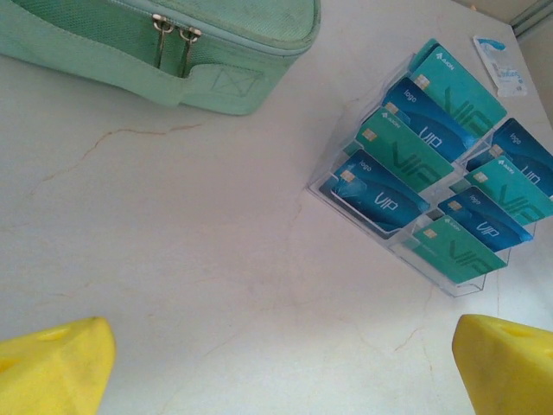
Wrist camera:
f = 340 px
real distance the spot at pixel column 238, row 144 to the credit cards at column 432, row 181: 17.2 centimetres
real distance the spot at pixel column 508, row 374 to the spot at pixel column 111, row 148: 24.5 centimetres
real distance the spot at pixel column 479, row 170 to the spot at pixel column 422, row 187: 5.1 centimetres
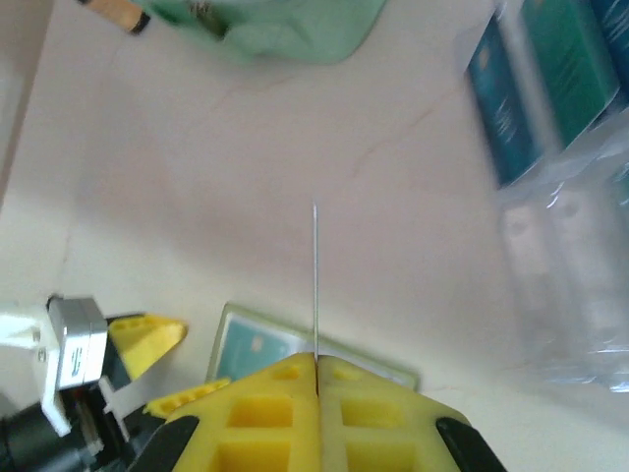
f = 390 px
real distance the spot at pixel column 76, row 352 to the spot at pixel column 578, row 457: 28.1 centimetres
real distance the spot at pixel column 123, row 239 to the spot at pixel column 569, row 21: 40.8 centimetres
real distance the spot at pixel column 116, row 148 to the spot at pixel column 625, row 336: 47.7 centimetres
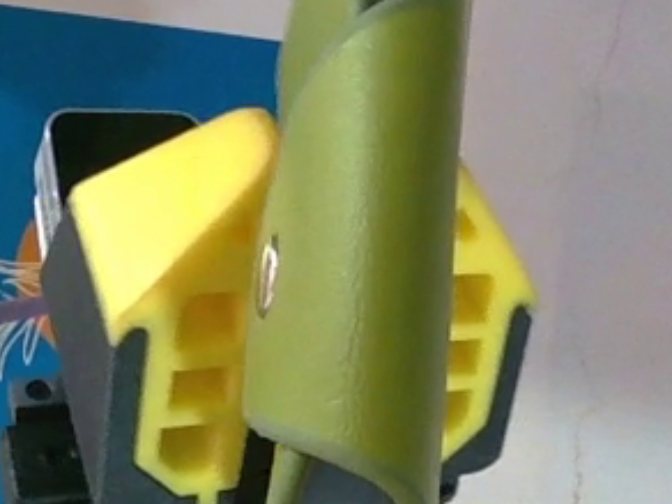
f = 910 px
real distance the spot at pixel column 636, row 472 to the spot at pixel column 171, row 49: 45.3 centimetres
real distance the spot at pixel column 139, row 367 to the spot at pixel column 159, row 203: 2.5 centimetres
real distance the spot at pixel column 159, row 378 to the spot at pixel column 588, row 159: 43.5 centimetres
